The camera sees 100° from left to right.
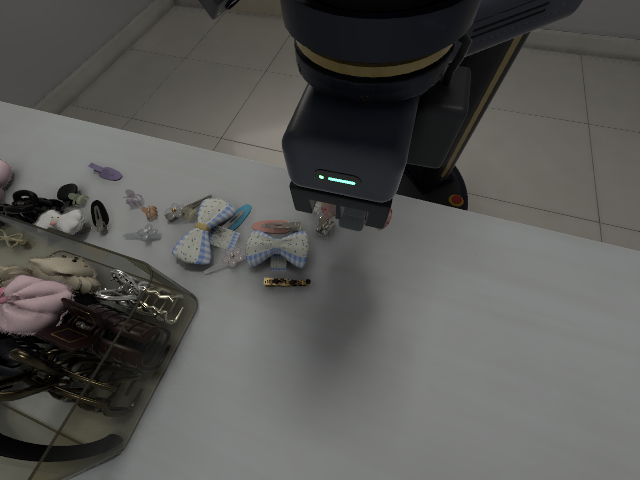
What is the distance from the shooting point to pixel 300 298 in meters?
0.288

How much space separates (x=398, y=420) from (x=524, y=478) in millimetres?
101

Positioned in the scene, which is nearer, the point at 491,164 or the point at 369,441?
the point at 369,441

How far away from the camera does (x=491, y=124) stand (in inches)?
55.39

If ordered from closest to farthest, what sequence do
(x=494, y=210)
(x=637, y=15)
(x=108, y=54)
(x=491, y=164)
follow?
(x=494, y=210)
(x=491, y=164)
(x=637, y=15)
(x=108, y=54)

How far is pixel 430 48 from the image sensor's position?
0.084m

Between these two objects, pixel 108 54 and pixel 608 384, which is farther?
pixel 108 54

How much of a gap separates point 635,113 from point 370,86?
7.024 ft

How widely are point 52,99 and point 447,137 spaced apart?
2.323 m

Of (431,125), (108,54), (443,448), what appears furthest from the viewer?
(108,54)

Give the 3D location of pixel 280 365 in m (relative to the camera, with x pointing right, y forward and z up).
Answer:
(-0.038, 0.260, -0.121)

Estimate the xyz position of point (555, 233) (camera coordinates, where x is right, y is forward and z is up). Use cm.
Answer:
(26.6, 30.5, 0.7)

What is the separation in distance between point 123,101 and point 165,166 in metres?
1.779

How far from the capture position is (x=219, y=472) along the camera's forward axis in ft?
0.744

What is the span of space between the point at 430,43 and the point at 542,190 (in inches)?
58.94

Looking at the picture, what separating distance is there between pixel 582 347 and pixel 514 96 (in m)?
1.734

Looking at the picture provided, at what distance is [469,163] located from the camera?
1303mm

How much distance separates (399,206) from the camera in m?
0.332

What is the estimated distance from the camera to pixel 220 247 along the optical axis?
318 millimetres

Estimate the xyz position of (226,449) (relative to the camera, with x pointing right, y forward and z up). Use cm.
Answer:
(-8.1, 23.4, -18.1)

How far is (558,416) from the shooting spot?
0.231 metres

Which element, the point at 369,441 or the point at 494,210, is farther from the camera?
the point at 494,210

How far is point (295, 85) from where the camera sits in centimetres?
163.5
